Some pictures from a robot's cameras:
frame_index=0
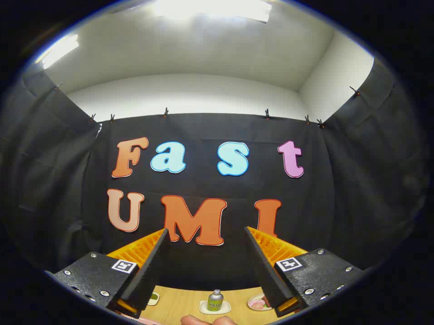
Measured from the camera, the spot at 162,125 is 929 mm away.
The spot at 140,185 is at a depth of 738 mm.
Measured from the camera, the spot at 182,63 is 1876 mm away.
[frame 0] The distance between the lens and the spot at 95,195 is 730 mm.
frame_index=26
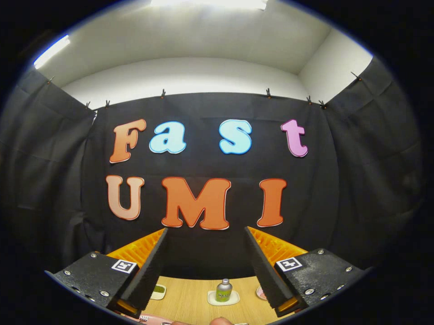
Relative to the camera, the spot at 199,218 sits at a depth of 658 mm.
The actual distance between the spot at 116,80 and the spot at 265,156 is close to 2602 mm.
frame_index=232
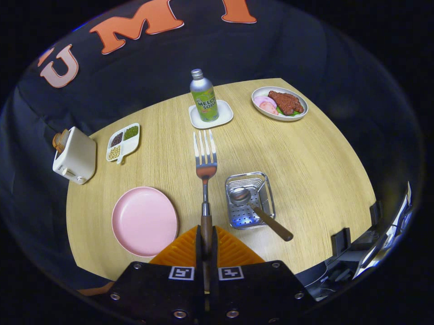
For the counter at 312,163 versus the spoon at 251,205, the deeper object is the counter.
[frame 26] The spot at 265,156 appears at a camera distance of 718 mm.
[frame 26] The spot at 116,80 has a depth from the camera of 1639 mm.
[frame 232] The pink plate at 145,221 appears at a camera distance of 306 mm.
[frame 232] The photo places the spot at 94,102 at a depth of 501 mm.
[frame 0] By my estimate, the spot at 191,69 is 2033 mm from the camera.
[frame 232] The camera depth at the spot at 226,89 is 524 mm.
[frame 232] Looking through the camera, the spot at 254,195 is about 290 mm away.
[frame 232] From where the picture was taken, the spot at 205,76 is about 553 mm away.
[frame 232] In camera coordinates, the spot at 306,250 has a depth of 220 mm.
